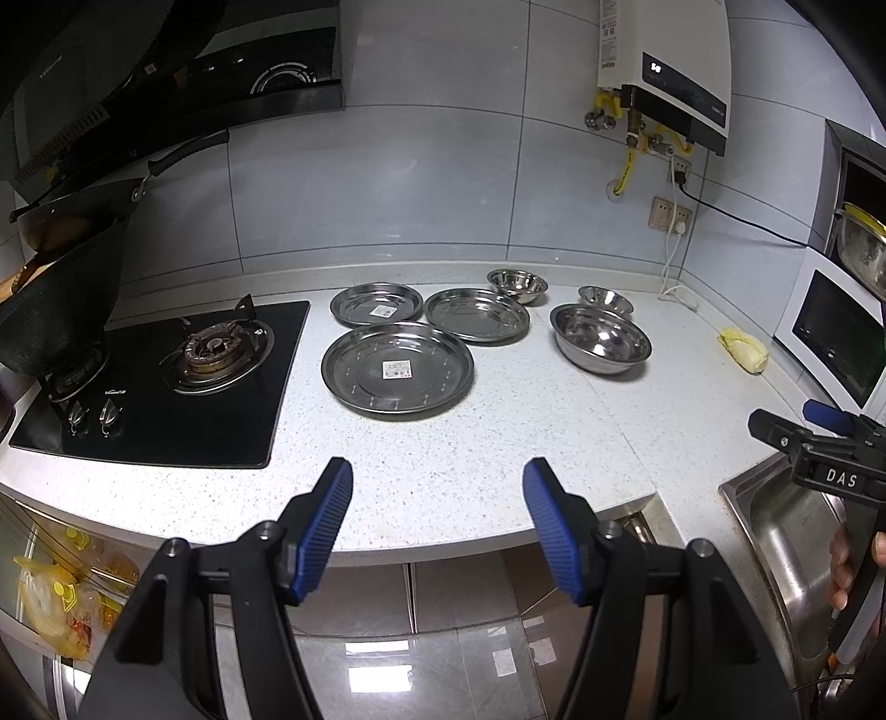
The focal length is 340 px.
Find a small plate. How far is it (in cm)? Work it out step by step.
Pixel: (377, 303)
Edge pixels: (331, 309), (421, 297)
Apparent size = sqrt((421 - 331)**2 + (309 - 297)**2) = 91 px
True size ~ 17.1 cm
Depth = focal length * true size / apparent size = 340 * 17.1 / 91 = 63.9 cm
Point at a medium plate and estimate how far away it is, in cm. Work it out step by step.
Pixel: (478, 314)
Edge pixels: (424, 311), (530, 321)
Apparent size = sqrt((530 - 424)**2 + (321 - 311)**2) = 106 px
True size ~ 19.1 cm
Depth = focal length * true size / apparent size = 340 * 19.1 / 106 = 61.3 cm
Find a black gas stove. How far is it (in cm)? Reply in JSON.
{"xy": [166, 382], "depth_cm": 42.3}
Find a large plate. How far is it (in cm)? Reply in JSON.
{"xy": [397, 369], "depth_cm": 48.5}
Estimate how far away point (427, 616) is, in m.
0.64
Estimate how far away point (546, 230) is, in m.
0.71
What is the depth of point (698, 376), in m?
0.53
